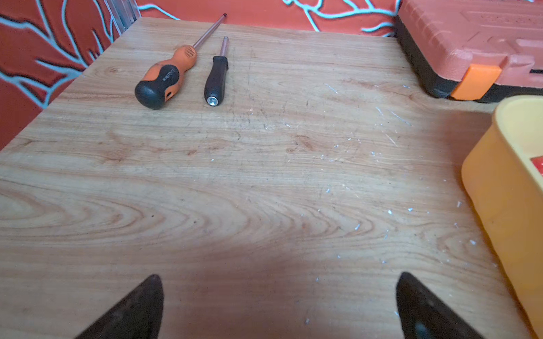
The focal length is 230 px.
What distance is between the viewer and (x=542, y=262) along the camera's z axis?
0.13 metres

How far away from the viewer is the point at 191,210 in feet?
0.64

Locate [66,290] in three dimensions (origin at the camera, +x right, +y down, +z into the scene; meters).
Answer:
(-0.138, 0.076, 0.162)

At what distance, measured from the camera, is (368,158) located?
0.23m

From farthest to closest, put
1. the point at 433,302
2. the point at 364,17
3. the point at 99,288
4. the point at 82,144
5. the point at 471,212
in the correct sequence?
1. the point at 364,17
2. the point at 82,144
3. the point at 471,212
4. the point at 99,288
5. the point at 433,302

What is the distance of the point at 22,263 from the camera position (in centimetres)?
17.2

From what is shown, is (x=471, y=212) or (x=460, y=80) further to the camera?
(x=460, y=80)

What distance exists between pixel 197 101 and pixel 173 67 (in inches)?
1.77

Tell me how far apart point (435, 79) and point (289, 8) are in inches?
10.14

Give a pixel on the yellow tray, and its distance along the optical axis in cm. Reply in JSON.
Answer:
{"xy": [512, 240], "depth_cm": 15.2}

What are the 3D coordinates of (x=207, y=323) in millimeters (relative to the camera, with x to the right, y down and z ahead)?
(-40, 91, 151)

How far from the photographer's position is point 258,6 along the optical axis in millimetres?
377

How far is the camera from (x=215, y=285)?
0.538 ft

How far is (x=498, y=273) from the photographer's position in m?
0.16

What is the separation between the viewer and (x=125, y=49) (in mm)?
357

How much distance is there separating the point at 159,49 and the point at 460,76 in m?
0.41

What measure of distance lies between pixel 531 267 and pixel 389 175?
104 mm

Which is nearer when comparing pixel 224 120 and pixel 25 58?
pixel 224 120
